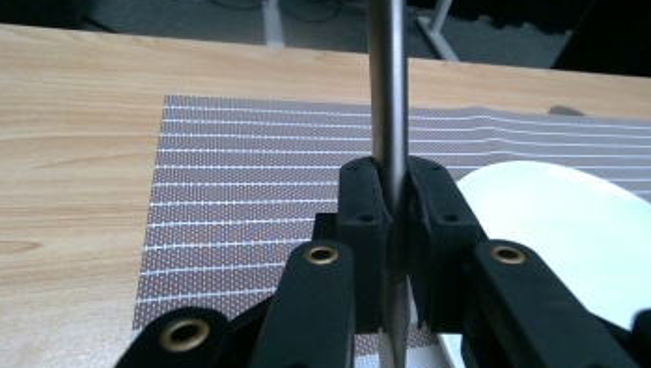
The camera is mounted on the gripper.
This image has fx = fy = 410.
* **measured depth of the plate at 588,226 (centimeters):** 24.7
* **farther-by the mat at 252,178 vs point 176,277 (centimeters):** 4.6
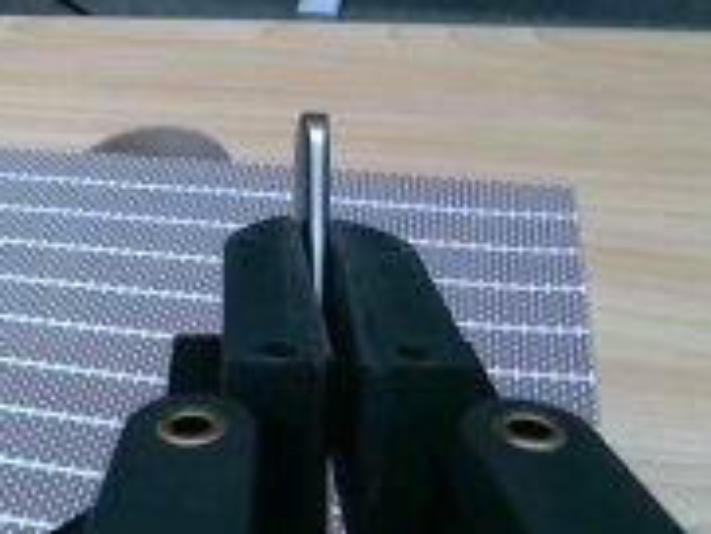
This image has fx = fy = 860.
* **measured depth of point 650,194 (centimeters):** 23.8
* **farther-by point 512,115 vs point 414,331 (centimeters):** 17.8
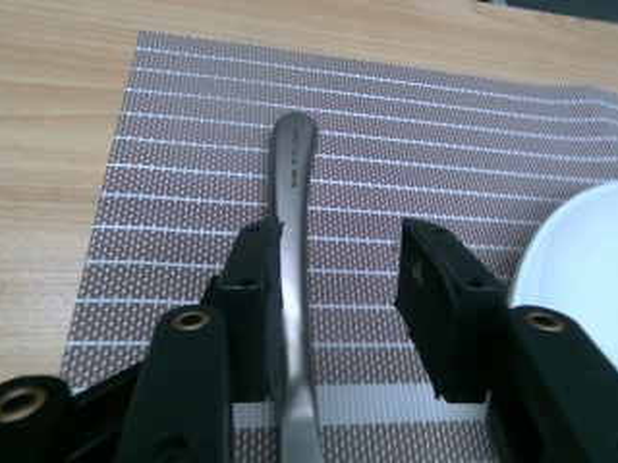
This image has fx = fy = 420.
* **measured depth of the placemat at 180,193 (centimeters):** 14.8
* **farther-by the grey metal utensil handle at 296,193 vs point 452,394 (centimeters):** 7.5
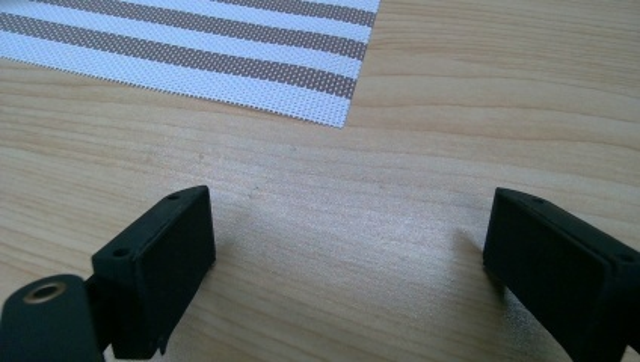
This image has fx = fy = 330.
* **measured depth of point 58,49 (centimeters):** 14.5
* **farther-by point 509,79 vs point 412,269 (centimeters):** 3.7
